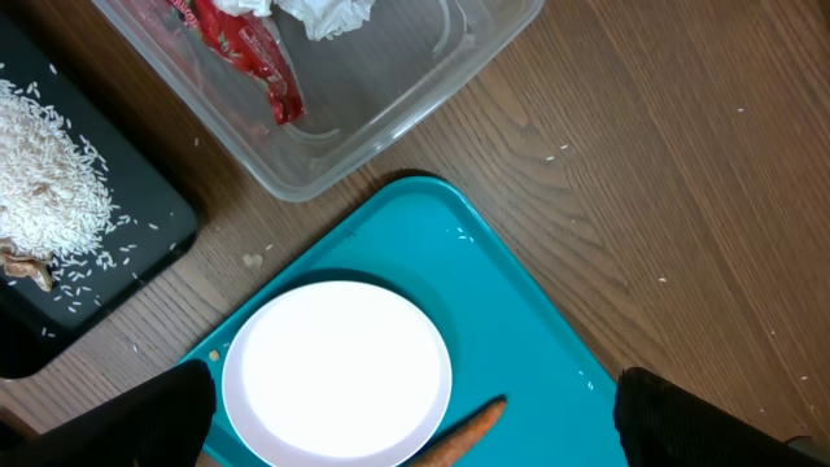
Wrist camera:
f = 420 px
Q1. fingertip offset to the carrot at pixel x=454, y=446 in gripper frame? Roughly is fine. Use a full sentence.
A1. Reaching the carrot at pixel x=454, y=446 means the fingers travel 3 centimetres right, 27 centimetres down and 19 centimetres forward.

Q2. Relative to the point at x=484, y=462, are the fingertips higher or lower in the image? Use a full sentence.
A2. The fingertips are higher in the image.

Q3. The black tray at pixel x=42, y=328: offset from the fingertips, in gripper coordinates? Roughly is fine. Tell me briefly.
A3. It's 29 centimetres left, 14 centimetres down and 19 centimetres forward.

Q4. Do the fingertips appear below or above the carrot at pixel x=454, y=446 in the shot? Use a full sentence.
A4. The fingertips appear above the carrot at pixel x=454, y=446 in the shot.

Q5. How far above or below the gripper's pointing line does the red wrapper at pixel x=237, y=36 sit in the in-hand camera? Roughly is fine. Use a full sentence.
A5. In the gripper frame, the vertical correction needed to align with the red wrapper at pixel x=237, y=36 is 7 centimetres up.

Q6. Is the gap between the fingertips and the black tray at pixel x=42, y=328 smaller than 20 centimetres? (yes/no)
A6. no

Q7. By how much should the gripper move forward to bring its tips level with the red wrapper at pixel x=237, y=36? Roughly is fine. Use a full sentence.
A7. In the gripper's forward direction, the gap from the tips to the red wrapper at pixel x=237, y=36 measures 22 centimetres.

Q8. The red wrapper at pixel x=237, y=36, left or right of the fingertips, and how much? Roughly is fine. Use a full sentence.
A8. The arm's lateral step to align the jaws with the red wrapper at pixel x=237, y=36 is 11 centimetres left.

